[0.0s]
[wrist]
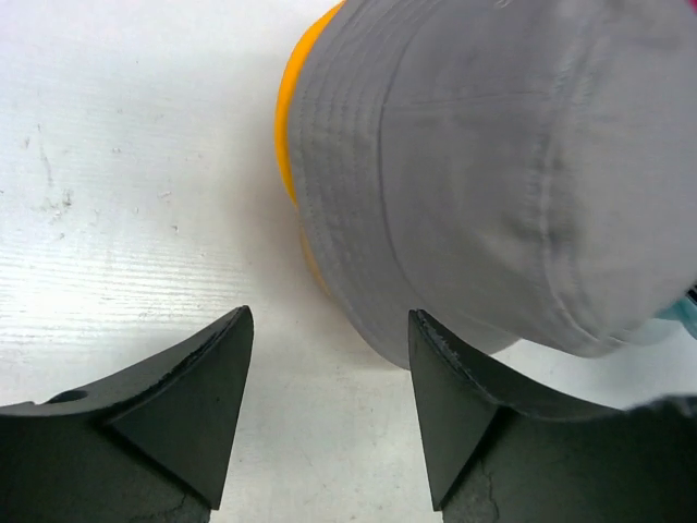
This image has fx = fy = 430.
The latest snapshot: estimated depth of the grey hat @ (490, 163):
15.4 cm
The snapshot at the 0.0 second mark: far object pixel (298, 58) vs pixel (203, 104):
pixel (203, 104)
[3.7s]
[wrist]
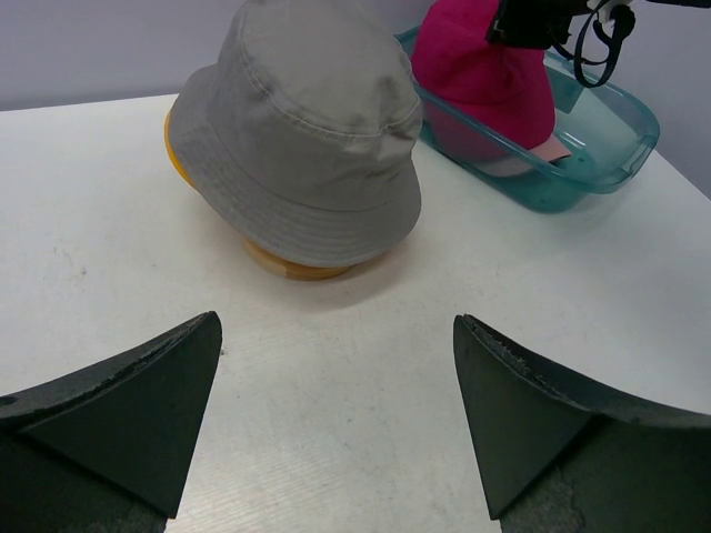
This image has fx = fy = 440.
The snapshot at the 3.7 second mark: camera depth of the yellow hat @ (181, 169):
37.5 cm
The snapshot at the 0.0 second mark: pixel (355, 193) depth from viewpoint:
20.6 cm
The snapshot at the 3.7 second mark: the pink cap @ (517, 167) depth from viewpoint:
53.0 cm
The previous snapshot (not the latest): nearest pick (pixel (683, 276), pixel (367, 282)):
pixel (683, 276)
